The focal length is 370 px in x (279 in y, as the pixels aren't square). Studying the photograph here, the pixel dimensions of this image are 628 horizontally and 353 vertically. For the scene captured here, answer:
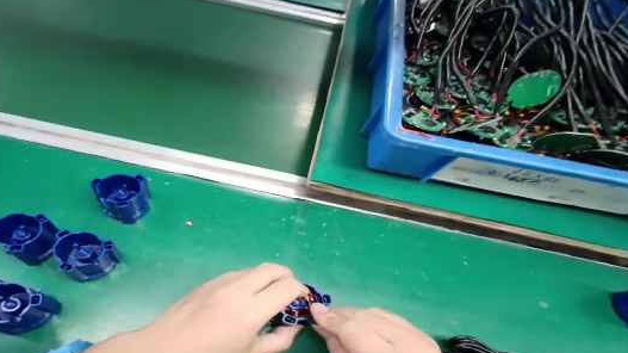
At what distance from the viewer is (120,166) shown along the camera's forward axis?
39.6cm

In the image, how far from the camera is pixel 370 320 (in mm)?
258

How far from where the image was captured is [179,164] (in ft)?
1.37

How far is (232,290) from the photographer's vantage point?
0.830 ft

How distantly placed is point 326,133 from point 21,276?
37.5cm

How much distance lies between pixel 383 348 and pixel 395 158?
0.24 metres

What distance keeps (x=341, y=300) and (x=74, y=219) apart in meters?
0.29

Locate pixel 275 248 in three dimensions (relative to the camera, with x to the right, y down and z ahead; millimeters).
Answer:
(-38, 96, 373)

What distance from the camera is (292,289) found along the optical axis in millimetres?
265

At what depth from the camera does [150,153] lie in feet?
1.37

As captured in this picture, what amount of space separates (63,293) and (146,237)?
103 millimetres

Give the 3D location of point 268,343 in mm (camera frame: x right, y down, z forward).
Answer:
(-32, 167, 257)

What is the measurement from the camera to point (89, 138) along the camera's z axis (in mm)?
407

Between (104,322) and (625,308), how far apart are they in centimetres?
53.5

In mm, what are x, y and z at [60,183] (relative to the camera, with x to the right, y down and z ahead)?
(-267, 4, 361)

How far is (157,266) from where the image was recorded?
0.32m

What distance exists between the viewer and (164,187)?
0.39 metres
